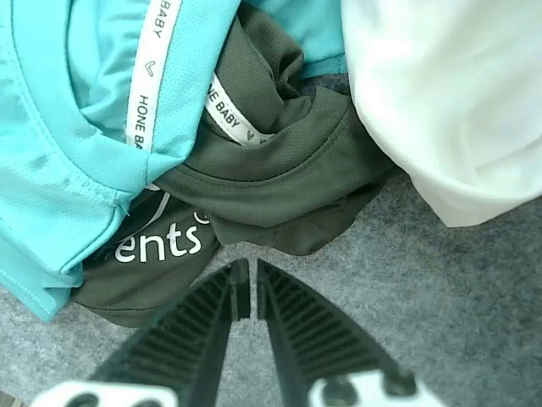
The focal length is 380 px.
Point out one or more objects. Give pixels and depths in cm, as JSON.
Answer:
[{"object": "teal shirt", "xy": [69, 109], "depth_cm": 13.7}, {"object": "white shirt", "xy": [449, 94], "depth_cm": 14.2}, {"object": "dark olive shirt", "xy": [279, 186], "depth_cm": 17.3}]

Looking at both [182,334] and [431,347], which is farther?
[431,347]

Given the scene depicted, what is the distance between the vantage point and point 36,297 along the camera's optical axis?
20.0 centimetres

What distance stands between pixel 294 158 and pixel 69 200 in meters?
0.093

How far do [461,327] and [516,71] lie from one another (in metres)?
0.152

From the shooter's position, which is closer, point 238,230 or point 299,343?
point 299,343

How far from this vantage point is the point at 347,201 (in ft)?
0.616

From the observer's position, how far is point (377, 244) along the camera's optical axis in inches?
8.48

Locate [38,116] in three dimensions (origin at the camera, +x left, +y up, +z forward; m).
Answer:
(0.085, 0.032, 0.141)

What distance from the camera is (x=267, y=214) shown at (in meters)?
0.172

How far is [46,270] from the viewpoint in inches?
6.37

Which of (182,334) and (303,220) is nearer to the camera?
(182,334)

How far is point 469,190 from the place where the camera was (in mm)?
146

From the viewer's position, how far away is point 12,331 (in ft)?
0.771

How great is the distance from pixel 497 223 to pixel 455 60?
113 mm

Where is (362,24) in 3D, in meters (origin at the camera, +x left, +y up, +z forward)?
(-0.038, 0.075, 0.160)

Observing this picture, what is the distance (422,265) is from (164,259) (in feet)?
0.463

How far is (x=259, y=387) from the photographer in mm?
238
